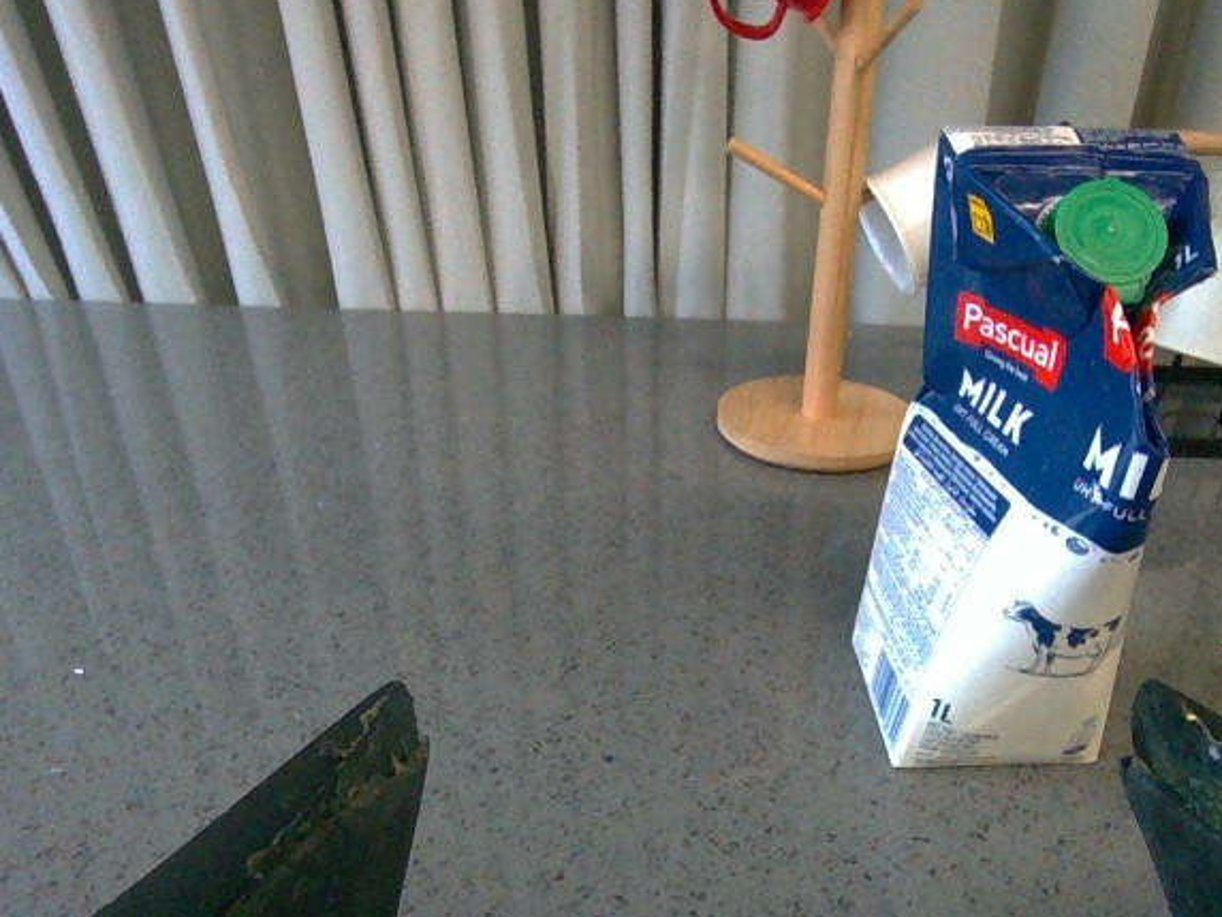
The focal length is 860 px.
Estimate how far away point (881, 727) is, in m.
0.310
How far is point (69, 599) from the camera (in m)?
0.366
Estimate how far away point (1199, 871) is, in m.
0.086
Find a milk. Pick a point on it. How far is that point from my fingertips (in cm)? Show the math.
Where the fingertips would meet: pixel (758, 696), depth ≈ 10.2 cm
Milk: pixel (1030, 452), depth ≈ 24.1 cm
Forward = object depth - fingertip depth = 24.1 - 10.2 = 13.9 cm
Right of the fingertips ≈ 8.9 cm
Down from the fingertips ≈ -4.0 cm
Total distance = √(forward² + right² + down²) = √(13.9² + 8.9² + (-4.0)²) = 17.0 cm
